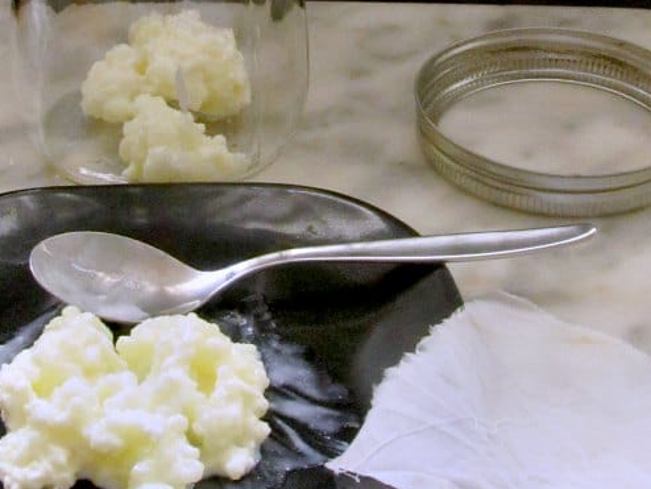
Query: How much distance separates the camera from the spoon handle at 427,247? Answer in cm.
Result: About 51.5 centimeters.
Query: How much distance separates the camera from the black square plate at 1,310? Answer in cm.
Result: About 51.5 centimeters.
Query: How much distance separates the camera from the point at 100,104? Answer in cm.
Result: About 59.0 centimeters.
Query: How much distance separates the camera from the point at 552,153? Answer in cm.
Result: About 59.6 centimeters.
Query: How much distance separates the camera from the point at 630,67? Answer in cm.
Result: About 62.3 centimeters.
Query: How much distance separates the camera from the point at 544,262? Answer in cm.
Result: About 54.6 centimeters.
